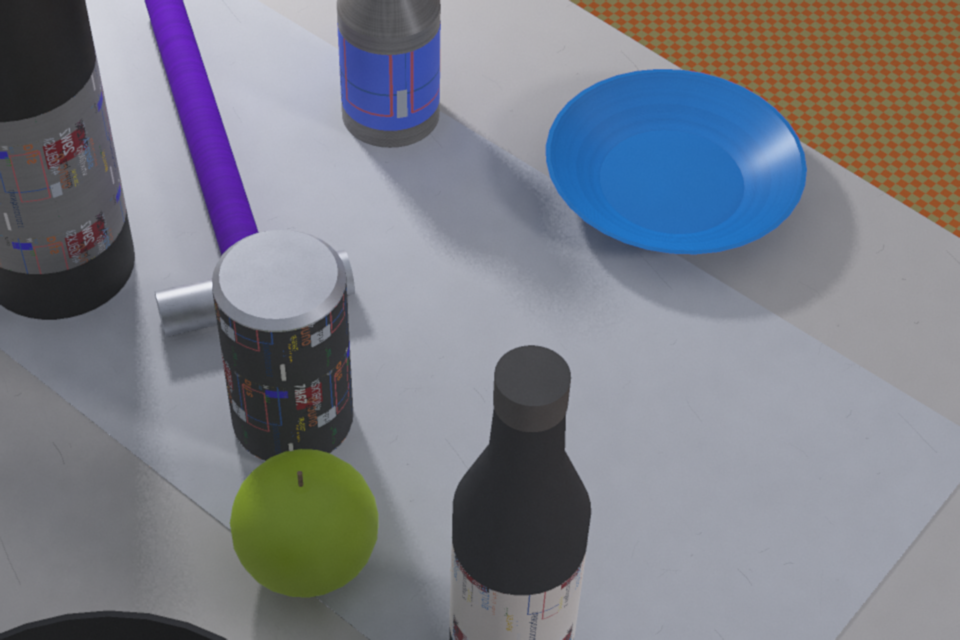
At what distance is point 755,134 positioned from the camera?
1056 mm

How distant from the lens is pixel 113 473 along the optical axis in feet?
2.953

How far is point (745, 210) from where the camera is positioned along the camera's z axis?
102.4 centimetres

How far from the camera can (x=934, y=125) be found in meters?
1.998

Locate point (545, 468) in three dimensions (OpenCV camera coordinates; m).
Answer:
(0.026, 0.060, 0.681)

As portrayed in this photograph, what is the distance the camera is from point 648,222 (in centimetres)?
102.0

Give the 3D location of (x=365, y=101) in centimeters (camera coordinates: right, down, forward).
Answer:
(-7.0, -13.4, 103.5)

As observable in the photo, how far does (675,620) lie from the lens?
33.50 inches

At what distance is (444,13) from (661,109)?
0.173 metres

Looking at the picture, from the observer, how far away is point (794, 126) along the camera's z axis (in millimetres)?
1991

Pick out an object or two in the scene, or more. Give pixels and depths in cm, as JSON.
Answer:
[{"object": "plate", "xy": [676, 161], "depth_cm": 105.4}, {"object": "can", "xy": [285, 342], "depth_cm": 82.0}]

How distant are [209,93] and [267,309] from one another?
285 mm

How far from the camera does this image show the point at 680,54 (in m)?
2.067

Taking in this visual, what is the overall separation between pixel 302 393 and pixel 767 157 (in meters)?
0.357

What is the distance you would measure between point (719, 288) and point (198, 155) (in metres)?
0.323

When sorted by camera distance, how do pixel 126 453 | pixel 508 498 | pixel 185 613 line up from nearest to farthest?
1. pixel 508 498
2. pixel 185 613
3. pixel 126 453

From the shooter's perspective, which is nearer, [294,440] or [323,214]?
[294,440]

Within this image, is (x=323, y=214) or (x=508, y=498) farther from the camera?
(x=323, y=214)
